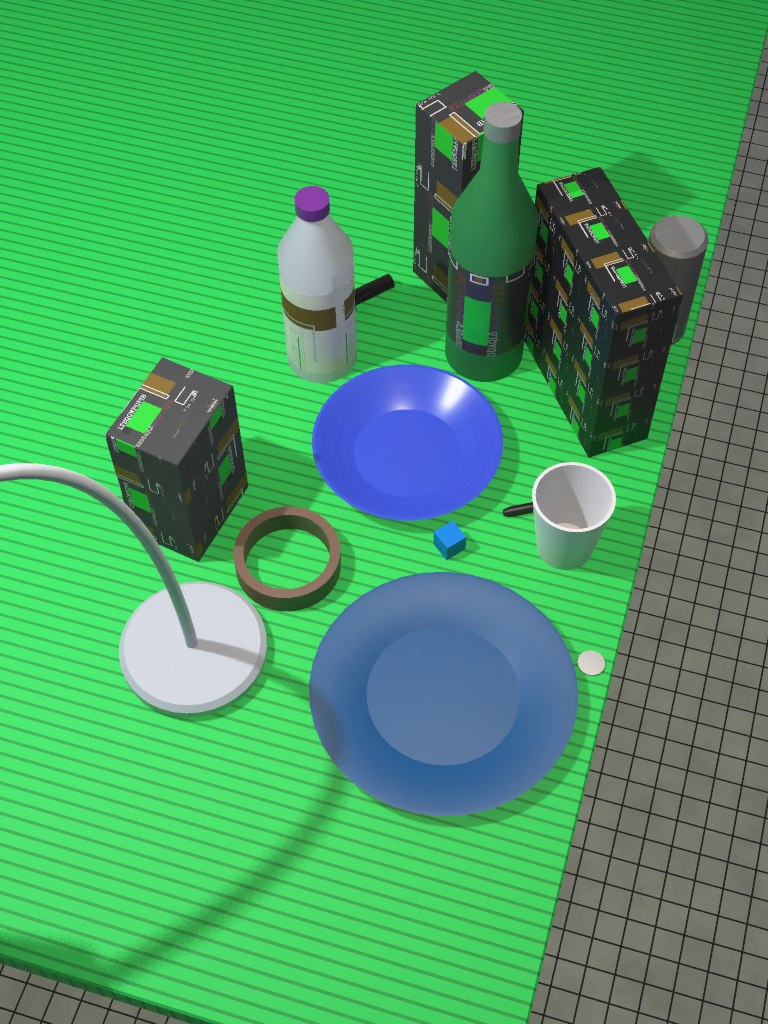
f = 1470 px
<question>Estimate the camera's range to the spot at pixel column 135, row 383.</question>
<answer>Looking through the camera, the spot at pixel column 135, row 383 is about 4.6 feet away.</answer>
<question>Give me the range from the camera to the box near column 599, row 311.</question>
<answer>The scene depth at the box near column 599, row 311 is 4.0 feet.</answer>
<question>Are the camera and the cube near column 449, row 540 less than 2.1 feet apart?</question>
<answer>No.</answer>
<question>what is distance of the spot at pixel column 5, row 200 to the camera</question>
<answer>The spot at pixel column 5, row 200 is at a depth of 5.1 feet.</answer>
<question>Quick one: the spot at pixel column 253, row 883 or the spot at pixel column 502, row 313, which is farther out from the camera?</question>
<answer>Of the spot at pixel column 502, row 313 and the spot at pixel column 253, row 883, the more distant from the viewpoint is the spot at pixel column 502, row 313.</answer>
